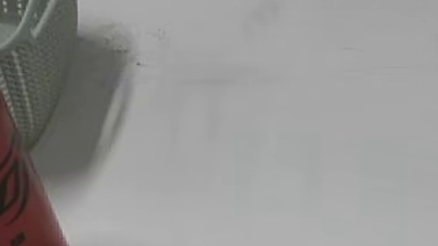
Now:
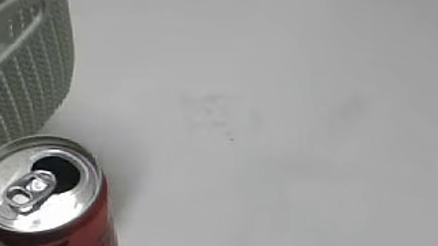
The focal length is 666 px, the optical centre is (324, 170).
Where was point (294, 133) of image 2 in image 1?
[212, 37]
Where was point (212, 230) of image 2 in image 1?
[143, 155]
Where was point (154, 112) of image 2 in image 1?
hidden
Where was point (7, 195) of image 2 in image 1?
out of view
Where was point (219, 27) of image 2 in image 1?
out of view
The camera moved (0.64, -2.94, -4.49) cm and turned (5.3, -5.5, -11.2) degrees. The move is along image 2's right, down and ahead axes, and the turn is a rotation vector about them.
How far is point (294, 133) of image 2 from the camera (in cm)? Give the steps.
Match in image 1: (212, 37)
Lens distortion: small
Corrected for the turn = (212, 37) rotated by (-5.3, 5.5, 11.2) degrees = (299, 88)
Shift in y = 88 - 133 = -45 px
Pixels from centre = 88 - 170 = -82 px
Depth = (focal length · move down - pixels from centre · move ahead) / shift = (666 · (-2.94) - (-82) · (-4.49)) / (-45) = (-1958.04 - 368.18) / (-45) = -2326.22 / (-45) = 51.7 cm
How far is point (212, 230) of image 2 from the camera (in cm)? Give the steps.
Match in image 1: (143, 155)
Lens distortion: small
Corrected for the turn = (143, 155) rotated by (-5.3, 5.5, 11.2) degrees = (210, 188)
Shift in y = 188 - 230 = -42 px
Pixels from centre = 188 - 170 = 18 px
Depth = (focal length · move down - pixels from centre · move ahead) / shift = (666 · (-2.94) - 18 · (-4.49)) / (-42) = (-1958.04 - (-80.82)) / (-42) = -1877.22 / (-42) = 44.7 cm
